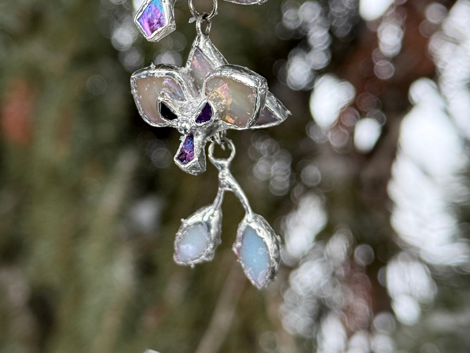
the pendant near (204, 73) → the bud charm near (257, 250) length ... 3 centimeters
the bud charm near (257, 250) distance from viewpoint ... 20 centimeters
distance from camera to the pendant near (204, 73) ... 20 centimeters
